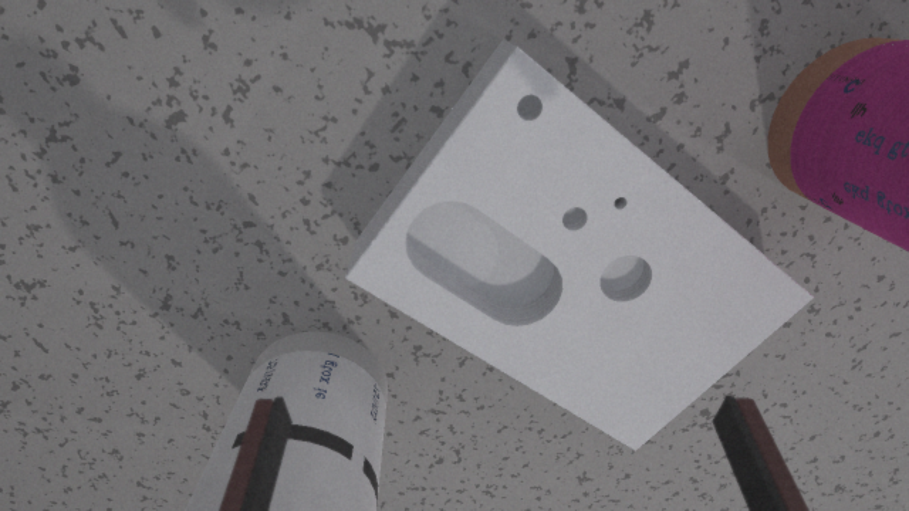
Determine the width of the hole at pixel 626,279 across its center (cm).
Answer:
2cm
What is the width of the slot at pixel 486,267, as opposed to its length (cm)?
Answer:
3cm
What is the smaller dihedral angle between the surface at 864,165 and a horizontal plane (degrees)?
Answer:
90°
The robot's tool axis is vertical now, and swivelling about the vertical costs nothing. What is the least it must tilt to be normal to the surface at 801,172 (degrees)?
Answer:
90°
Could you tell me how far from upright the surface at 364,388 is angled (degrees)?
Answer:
0°
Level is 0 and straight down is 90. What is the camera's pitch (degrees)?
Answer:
64°
